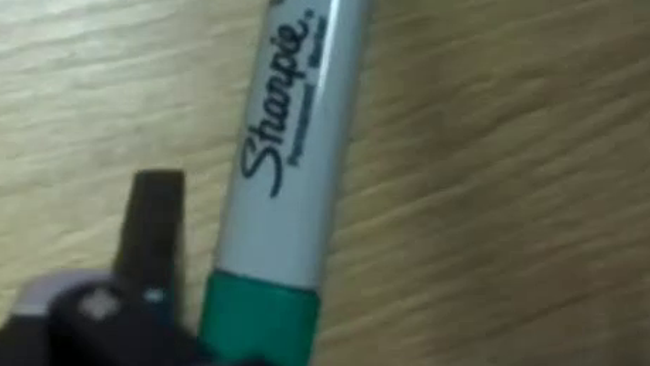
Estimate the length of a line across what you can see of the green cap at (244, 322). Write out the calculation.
Actual size ≈ 2.0 cm
Endpoints: (203, 313), (313, 338)
Size in pixels = √((313 − 203)² + (338 − 313)²) = 113 px
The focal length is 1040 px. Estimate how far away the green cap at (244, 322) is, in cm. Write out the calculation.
Distance from the camera = focal length × actual size / size in pixels = 1040 × 2.0 / 113 = 18.4 cm
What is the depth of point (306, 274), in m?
0.180
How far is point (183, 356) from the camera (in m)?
0.107
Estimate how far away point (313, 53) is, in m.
0.182
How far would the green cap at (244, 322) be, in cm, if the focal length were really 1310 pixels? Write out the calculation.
Distance from the camera = focal length × actual size / size in pixels = 1310 × 2.0 / 113 = 23.2 cm
